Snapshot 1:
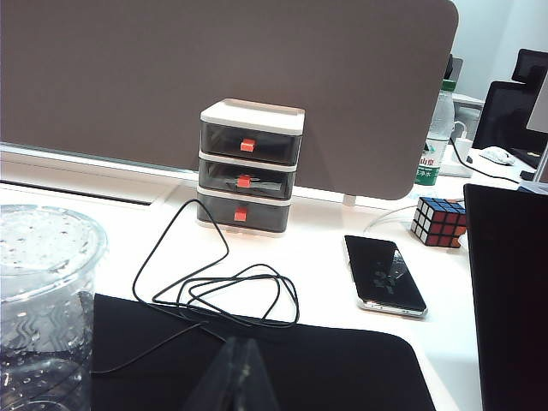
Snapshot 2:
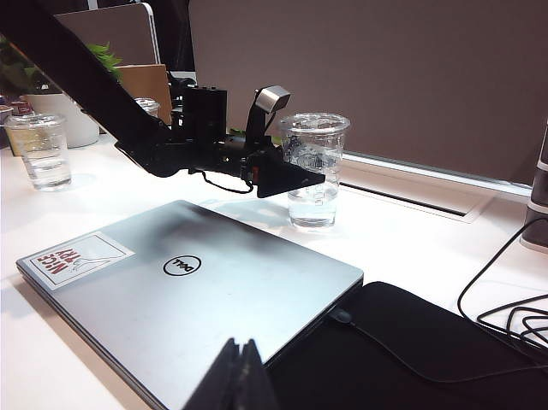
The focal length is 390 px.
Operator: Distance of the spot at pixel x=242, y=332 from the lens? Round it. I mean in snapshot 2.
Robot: Roughly 13 inches
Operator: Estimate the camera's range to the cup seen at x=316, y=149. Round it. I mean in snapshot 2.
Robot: Roughly 19 inches
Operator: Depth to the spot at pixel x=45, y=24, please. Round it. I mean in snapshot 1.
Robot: Roughly 24 inches
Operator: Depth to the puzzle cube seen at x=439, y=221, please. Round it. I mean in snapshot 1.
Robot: Roughly 22 inches
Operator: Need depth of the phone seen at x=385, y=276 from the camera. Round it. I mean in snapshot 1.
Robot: Roughly 18 inches
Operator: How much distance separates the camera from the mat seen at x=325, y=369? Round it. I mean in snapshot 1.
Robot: Roughly 13 inches
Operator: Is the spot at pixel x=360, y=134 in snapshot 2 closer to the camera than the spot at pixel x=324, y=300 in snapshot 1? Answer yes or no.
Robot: No
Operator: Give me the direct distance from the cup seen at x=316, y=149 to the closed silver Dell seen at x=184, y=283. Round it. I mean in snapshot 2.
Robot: Roughly 9 inches
